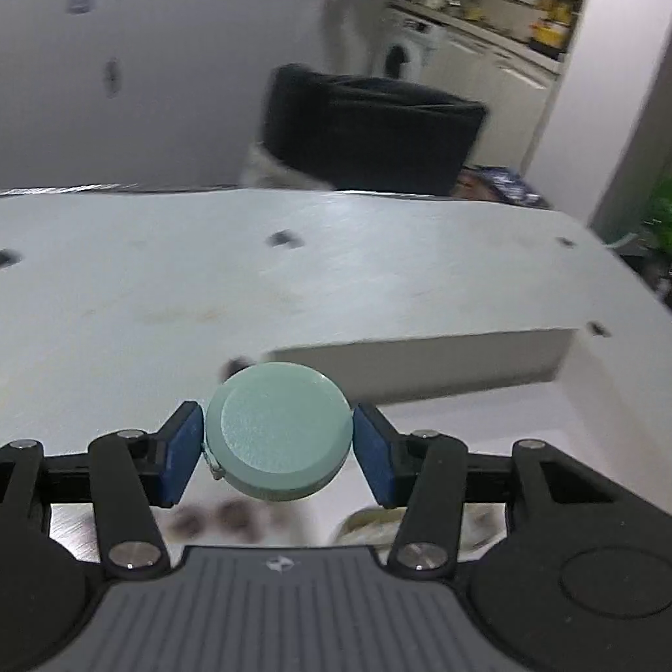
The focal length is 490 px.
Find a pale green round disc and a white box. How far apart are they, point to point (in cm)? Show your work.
Pale green round disc: at (277, 430), depth ≈ 13.0 cm
White box: at (417, 363), depth ≈ 31.5 cm
Offset in the image plane ≈ 9.3 cm
Depth offset = 31.5 - 13.0 = 18.5 cm
Distance = √(offset in the image plane² + depth offset²) = √(9.3² + 18.5²) = 20.7 cm
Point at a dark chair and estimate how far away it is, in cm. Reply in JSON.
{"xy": [371, 136], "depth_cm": 67.7}
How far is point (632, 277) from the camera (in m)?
0.566
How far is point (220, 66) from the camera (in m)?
0.957
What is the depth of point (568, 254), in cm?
56.6
